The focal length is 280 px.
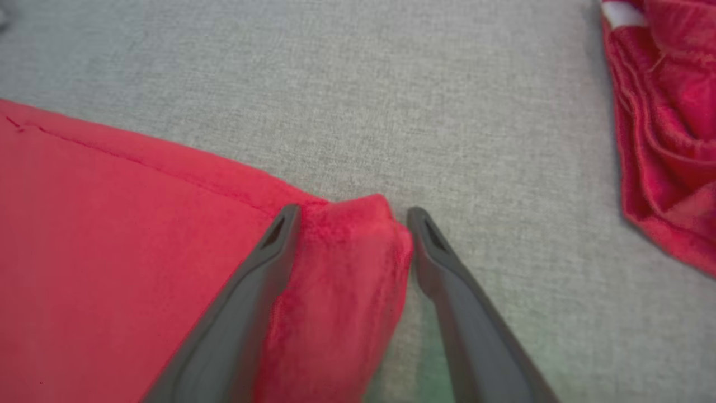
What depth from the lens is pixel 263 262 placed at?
7.8 cm

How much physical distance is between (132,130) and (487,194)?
15.0 cm

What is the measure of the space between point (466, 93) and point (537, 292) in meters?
0.083

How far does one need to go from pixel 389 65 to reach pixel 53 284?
15.9 cm

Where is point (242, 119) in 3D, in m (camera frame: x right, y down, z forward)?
(-0.049, -0.033, 0.117)

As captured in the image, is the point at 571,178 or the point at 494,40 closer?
the point at 571,178

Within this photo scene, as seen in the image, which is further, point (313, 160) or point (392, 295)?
point (313, 160)

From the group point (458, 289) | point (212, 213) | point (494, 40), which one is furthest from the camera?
point (494, 40)

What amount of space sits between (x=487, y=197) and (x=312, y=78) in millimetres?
90

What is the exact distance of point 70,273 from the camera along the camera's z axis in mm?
95

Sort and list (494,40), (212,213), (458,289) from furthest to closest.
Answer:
(494,40), (212,213), (458,289)

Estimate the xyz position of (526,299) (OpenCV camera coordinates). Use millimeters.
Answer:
(56, 34, 89)

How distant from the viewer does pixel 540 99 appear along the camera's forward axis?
0.116 m

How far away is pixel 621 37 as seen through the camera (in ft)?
0.380

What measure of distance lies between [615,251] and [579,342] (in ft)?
0.114

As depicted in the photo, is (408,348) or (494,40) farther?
(494,40)

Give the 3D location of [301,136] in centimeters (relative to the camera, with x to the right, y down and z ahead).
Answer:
(-2.3, -2.4, 11.2)

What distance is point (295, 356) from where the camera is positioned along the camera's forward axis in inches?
3.31

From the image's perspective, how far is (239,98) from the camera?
0.397 ft

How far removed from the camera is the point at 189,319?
0.089 metres

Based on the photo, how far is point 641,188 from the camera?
9.2 centimetres

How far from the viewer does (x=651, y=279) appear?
0.292 ft

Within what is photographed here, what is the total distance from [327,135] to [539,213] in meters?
0.085
